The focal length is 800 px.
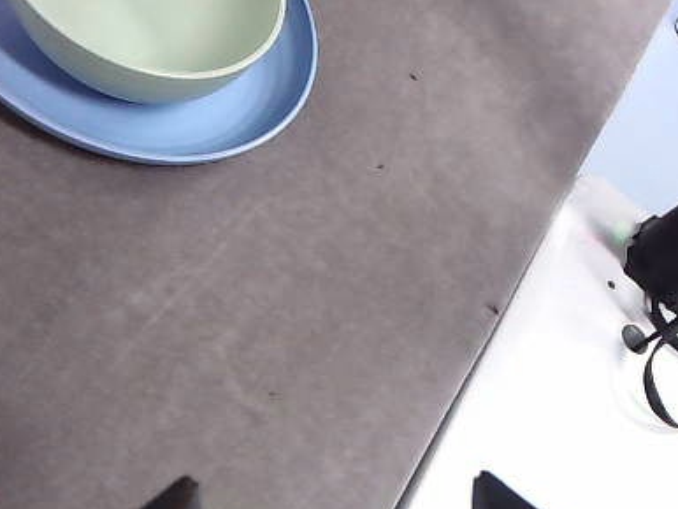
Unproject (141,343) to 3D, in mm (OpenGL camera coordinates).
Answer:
(-89, -40, -358)

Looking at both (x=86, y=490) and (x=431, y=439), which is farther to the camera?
(x=431, y=439)

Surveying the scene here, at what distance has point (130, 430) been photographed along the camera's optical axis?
338 mm

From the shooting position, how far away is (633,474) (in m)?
0.448

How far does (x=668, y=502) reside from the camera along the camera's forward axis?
0.451 metres

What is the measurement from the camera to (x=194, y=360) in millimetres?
365

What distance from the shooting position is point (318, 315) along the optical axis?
0.406m

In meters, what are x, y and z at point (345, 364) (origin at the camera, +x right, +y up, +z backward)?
(0.003, -0.056, -0.400)

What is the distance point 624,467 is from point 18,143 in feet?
1.193

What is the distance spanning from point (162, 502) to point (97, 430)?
24.0cm

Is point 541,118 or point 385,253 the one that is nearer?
point 385,253

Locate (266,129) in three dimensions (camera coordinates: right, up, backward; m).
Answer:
(-0.038, 0.066, -0.424)

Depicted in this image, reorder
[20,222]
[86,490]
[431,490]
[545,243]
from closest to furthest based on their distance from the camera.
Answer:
[86,490] → [20,222] → [431,490] → [545,243]

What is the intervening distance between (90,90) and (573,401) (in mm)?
311

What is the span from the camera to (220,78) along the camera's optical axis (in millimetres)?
390

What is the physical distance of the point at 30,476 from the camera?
0.313 meters

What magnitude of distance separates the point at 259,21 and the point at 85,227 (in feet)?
0.464

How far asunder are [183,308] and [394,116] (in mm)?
195

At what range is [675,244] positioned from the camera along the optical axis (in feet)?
1.590

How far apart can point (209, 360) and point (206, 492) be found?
61 millimetres

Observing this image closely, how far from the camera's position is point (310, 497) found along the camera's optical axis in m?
0.360

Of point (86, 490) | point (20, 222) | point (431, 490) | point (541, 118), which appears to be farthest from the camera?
point (541, 118)

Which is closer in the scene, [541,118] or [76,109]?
[76,109]
